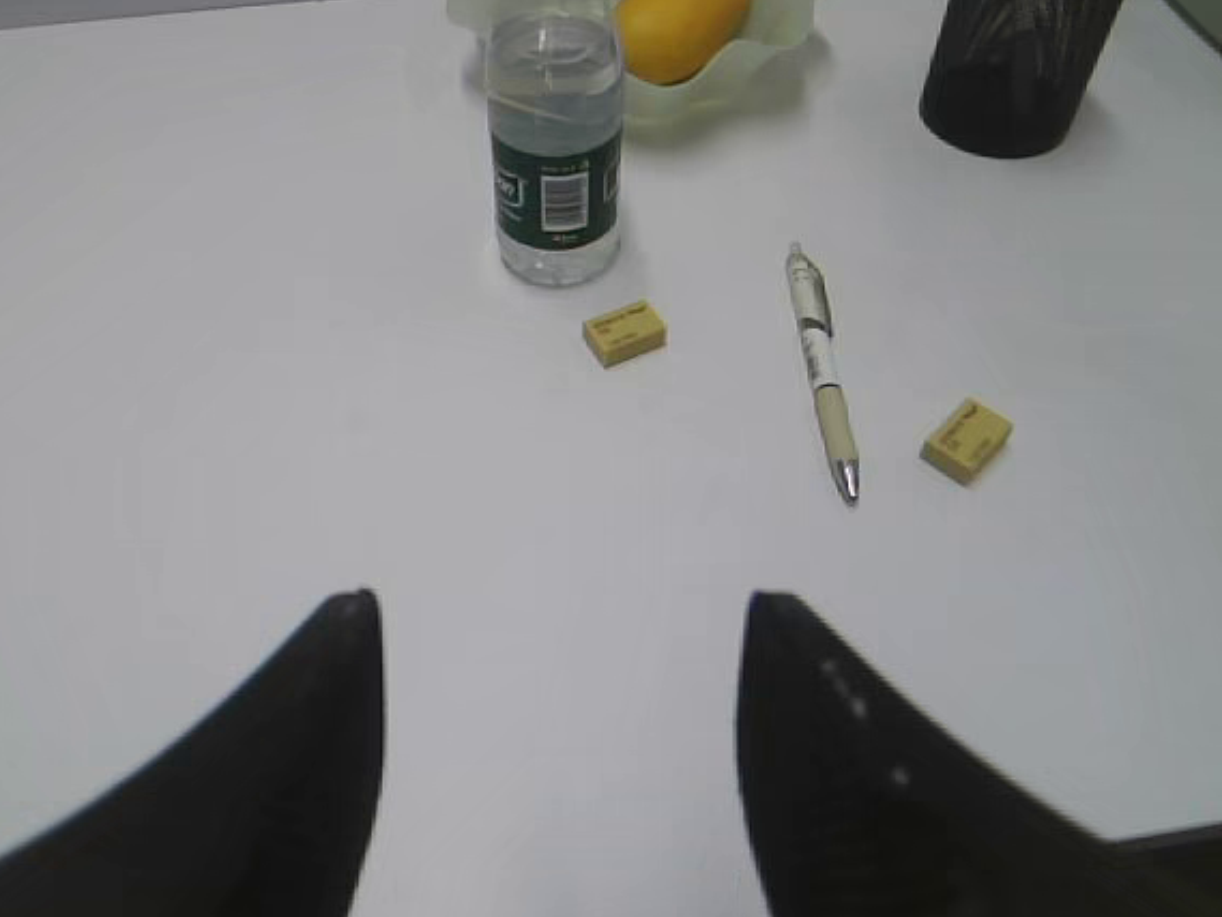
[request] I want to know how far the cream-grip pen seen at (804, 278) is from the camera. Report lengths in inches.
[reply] 19.2 inches
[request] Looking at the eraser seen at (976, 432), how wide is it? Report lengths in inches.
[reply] 0.9 inches
